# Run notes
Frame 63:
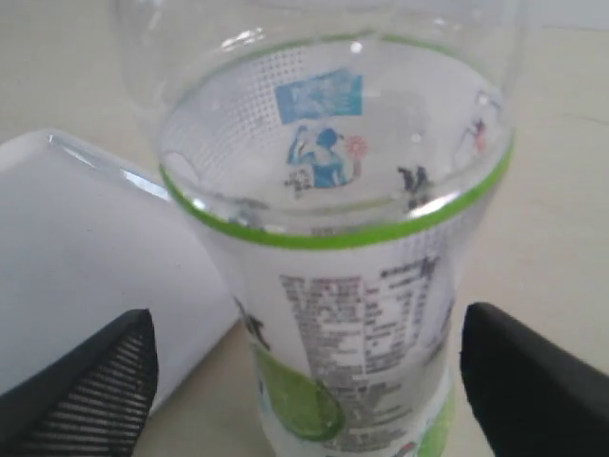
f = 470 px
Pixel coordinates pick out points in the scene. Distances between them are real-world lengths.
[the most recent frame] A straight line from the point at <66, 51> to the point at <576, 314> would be 17.2 inches long.
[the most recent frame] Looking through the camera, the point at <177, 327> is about 9.0 inches away.
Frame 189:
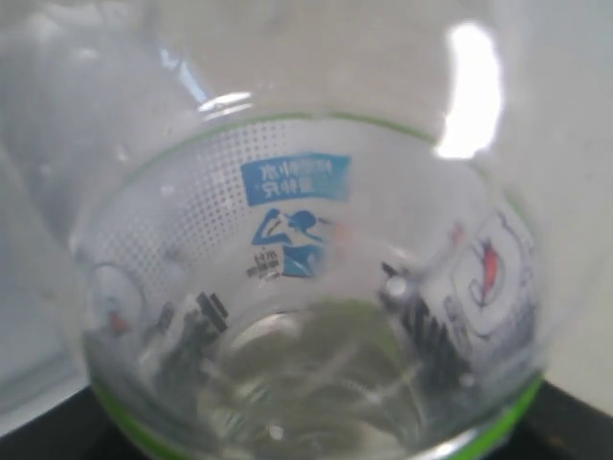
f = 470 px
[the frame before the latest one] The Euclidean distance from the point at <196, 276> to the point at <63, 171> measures 5.3 inches.
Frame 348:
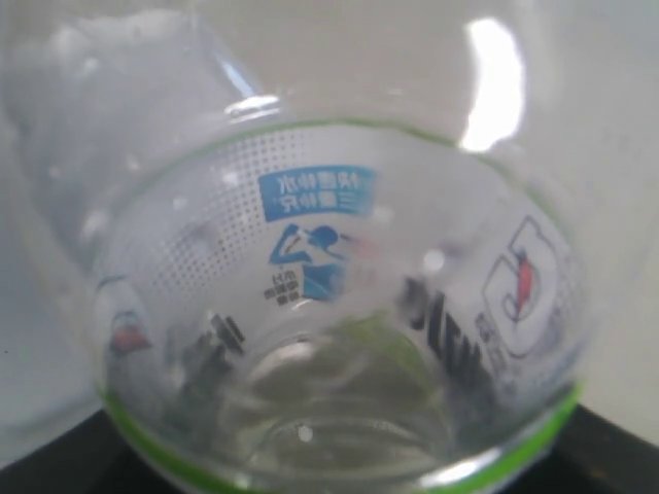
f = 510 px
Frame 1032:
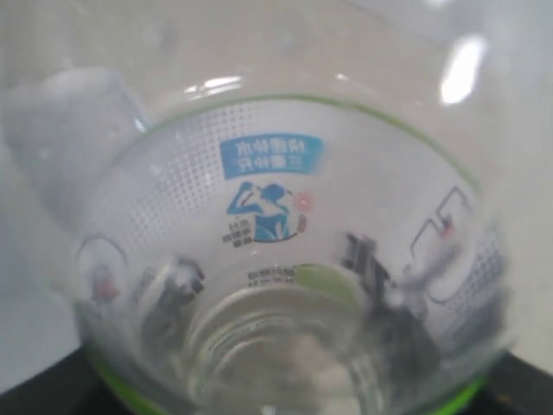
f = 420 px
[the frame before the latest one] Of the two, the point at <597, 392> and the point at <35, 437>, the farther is the point at <597, 392>.
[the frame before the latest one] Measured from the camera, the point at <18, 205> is 9.3 inches away.
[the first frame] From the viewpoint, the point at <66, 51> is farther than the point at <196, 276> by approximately 6.8 inches.
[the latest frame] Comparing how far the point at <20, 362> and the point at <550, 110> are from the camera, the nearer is the point at <20, 362>.
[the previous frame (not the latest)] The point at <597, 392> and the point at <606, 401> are 0.2 inches apart.
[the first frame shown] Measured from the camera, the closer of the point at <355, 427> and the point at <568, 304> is the point at <355, 427>.
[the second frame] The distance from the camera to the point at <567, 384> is 9.1 inches.
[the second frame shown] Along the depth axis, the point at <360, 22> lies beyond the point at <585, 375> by 4.1 inches.
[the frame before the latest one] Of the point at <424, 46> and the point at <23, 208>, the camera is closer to the point at <23, 208>.
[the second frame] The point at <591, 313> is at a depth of 10.1 inches.
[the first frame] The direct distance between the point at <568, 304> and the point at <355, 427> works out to 5.6 inches.
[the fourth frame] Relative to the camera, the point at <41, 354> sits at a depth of 8.2 inches.
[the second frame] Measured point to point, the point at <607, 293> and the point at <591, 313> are 0.7 inches apart.
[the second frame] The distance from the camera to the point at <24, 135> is 10.3 inches.
